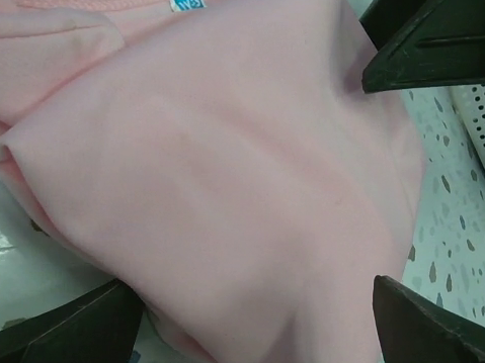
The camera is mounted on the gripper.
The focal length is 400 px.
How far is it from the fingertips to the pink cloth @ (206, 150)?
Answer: approximately 2.2 inches
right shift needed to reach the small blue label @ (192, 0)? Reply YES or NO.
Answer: NO
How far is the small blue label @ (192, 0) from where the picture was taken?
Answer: approximately 8.2 inches
